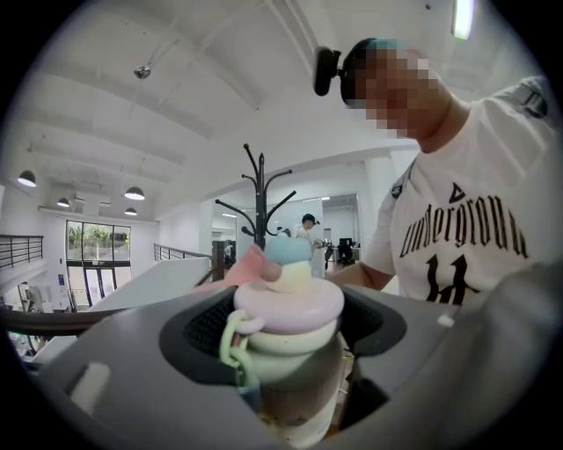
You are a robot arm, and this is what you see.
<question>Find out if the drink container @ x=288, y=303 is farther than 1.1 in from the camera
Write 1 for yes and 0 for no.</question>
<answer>1</answer>
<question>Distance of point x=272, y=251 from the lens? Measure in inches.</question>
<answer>2.9</answer>
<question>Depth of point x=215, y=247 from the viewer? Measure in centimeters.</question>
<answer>214.7</answer>
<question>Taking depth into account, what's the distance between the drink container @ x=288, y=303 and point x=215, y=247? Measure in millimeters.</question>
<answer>2433</answer>
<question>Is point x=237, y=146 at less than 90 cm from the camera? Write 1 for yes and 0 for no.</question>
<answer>0</answer>
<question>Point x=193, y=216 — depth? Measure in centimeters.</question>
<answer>287.3</answer>
